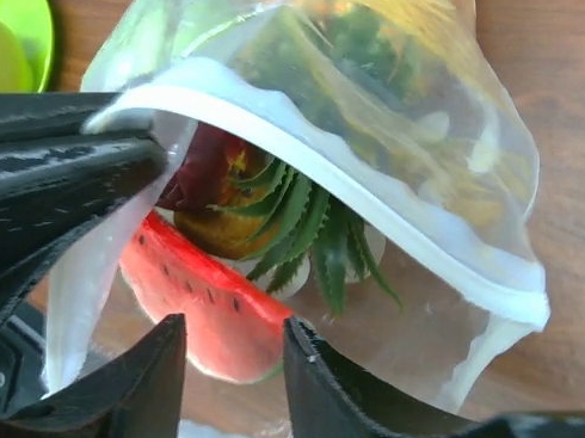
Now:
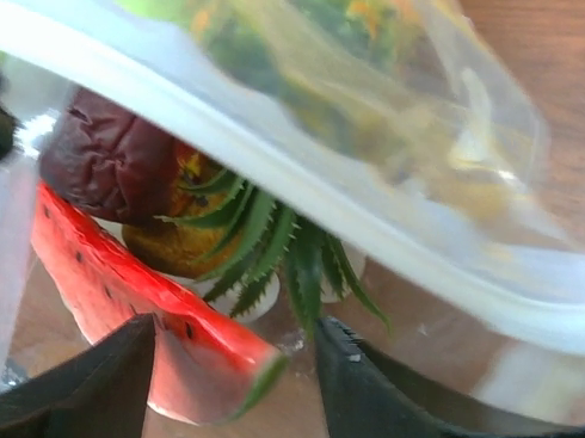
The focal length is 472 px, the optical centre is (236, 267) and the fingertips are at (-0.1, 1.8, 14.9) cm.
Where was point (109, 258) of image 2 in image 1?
[169, 242]
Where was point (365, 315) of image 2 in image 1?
[381, 295]
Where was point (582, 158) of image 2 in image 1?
out of view
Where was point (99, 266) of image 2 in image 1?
[160, 248]
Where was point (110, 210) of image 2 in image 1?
[170, 202]
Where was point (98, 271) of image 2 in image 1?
[158, 252]
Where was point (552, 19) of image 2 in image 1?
[569, 20]
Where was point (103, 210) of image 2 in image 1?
[165, 202]
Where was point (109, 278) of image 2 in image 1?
[168, 259]
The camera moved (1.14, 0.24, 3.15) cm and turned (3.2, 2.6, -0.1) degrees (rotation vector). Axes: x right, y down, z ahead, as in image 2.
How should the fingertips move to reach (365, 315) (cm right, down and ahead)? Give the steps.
Match in image 1: (381, 295)
Lens distortion: small
Corrected for the turn = (381, 295) rotated by (-3.2, -2.6, 0.1) degrees = (358, 321)
Parallax in x = 358 - 365 = -7 px, too small to triangulate
Depth: about 22.5 cm
Right of the camera = (x - centre x) * depth / focal length = (365 - 236) * 22.5 / 472 = 6.1 cm
Down from the camera = (y - centre y) * depth / focal length = (315 - 267) * 22.5 / 472 = 2.3 cm
From the fingertips = (right, down, depth) - fingertips = (6.1, 2.3, 22.5) - (-0.1, 1.8, 14.9) = (6.2, 0.5, 7.6) cm
Between the fingers? no
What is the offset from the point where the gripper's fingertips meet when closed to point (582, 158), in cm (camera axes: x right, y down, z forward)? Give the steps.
Match in image 1: out of view, so can't triangulate
Depth: about 18.3 cm
Right of the camera: about 13.6 cm
Down from the camera: about -4.3 cm
From the fingertips = (right, down, depth) - fingertips = (13.6, -4.3, 18.3) - (-0.1, 1.8, 14.9) = (13.7, -6.1, 3.4) cm
Between the fingers? no
